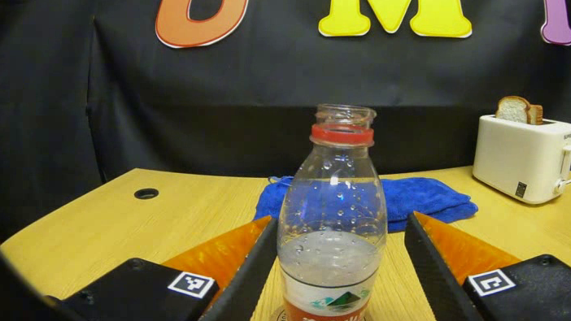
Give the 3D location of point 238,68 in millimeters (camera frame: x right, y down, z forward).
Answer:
(-103, -206, 497)

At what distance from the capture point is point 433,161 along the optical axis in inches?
20.38

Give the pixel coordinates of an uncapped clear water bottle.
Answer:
(333, 223)

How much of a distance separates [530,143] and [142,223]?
639 millimetres

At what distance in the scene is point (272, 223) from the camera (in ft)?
0.497

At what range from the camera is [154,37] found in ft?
1.714

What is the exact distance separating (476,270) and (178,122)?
61.1 cm

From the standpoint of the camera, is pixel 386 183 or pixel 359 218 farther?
pixel 386 183

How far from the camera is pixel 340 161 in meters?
0.126

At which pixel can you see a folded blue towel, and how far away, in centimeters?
[433, 198], 34.1 centimeters

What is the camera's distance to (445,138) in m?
0.485

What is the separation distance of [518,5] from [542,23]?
0.088m

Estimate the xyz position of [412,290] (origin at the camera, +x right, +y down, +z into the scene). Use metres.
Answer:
(0.116, 0.160, 0.214)

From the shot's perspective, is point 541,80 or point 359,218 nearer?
point 359,218

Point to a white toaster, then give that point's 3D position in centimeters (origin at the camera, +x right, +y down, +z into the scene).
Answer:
(525, 158), at (37.5, 1.8, 28.6)

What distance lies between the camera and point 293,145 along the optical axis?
533mm

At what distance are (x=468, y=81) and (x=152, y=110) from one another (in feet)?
2.404

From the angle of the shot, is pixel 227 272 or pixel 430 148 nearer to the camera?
pixel 227 272

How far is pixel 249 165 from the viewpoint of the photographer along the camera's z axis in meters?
0.577

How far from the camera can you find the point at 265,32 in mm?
467
